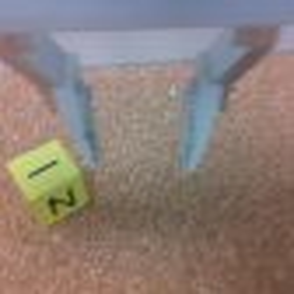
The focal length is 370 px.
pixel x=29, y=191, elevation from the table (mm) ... 33
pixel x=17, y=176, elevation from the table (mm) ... 34
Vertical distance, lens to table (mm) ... 221
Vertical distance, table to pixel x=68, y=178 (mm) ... 34
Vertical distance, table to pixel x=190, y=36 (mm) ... 25
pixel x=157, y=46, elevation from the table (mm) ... 17
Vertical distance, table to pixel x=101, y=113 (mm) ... 0
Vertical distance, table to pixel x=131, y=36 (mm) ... 27
